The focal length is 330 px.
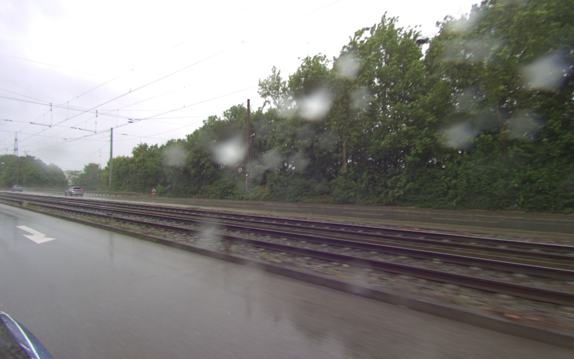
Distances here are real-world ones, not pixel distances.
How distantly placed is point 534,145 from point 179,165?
38214 millimetres

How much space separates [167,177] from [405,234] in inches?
1740

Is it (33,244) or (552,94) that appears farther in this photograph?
(552,94)

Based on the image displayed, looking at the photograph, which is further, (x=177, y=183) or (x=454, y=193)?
(x=177, y=183)

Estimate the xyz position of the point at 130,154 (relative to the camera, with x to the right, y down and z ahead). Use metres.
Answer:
(-27.28, -4.18, 56.52)

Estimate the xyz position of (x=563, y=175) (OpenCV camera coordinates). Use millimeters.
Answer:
(16159, -237, 19177)

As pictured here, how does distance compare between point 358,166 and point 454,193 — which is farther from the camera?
point 358,166

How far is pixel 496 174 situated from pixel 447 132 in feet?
14.6

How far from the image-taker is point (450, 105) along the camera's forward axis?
24.6m

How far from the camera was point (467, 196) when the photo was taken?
74.2 feet

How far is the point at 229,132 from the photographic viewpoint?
4802 cm

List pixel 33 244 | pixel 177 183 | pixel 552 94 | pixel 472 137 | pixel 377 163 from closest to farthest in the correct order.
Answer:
1. pixel 33 244
2. pixel 552 94
3. pixel 472 137
4. pixel 377 163
5. pixel 177 183

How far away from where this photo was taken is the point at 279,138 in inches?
1397

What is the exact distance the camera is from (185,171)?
1738 inches

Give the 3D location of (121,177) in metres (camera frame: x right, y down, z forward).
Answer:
(-29.37, -0.37, 57.58)

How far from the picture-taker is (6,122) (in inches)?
868

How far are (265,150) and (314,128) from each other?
7.17 meters

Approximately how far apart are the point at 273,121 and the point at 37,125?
78.2ft

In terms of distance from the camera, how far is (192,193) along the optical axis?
43941 mm

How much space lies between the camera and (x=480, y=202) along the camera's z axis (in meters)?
22.1

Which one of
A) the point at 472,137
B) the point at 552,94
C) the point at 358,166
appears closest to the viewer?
the point at 552,94

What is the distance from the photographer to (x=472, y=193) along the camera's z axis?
2247cm

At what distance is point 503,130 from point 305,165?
15.9 metres
